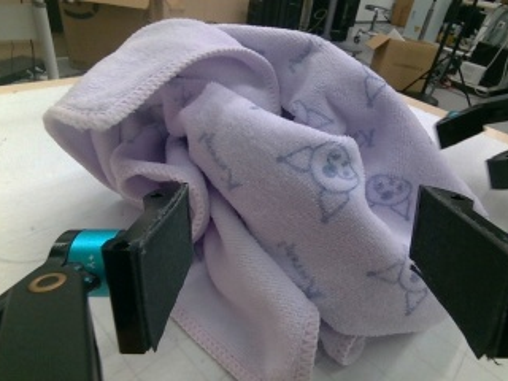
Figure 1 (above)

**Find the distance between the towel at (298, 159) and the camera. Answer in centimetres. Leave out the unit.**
13.2

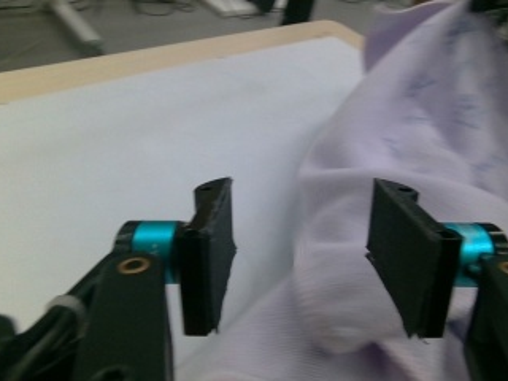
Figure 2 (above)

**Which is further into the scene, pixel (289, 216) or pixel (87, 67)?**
pixel (87, 67)

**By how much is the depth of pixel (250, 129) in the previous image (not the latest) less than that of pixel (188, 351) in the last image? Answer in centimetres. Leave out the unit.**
3.1

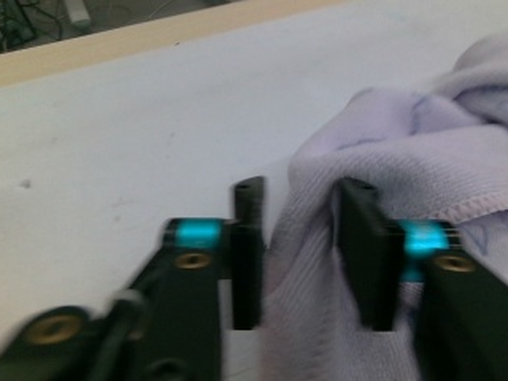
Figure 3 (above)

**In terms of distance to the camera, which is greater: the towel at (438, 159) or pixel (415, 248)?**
towel at (438, 159)

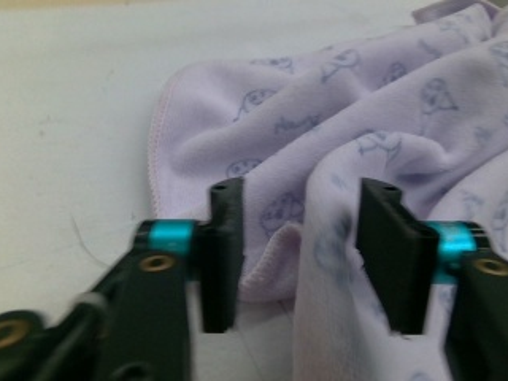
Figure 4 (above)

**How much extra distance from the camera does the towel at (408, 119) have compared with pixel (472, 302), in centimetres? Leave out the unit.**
10.5

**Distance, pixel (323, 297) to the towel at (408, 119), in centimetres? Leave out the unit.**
11.5

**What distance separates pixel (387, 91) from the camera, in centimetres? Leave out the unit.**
16.6

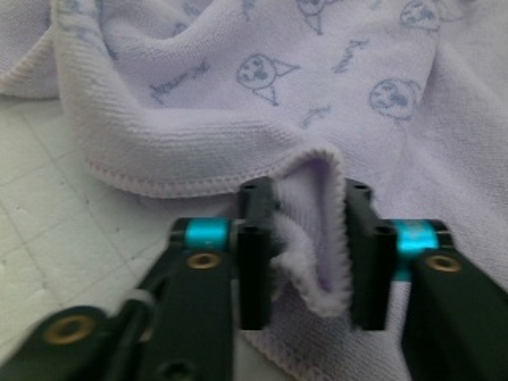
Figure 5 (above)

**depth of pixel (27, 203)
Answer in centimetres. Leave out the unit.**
11.3

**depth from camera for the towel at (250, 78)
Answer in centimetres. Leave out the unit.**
13.5

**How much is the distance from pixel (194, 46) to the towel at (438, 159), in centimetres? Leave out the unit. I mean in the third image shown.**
21.3

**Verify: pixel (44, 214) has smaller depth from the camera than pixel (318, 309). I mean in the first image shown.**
no

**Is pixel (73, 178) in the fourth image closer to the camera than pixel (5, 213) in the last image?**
no

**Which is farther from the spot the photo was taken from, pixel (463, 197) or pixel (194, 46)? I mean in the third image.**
pixel (194, 46)

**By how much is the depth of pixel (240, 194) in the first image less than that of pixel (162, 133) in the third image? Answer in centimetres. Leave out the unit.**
7.5

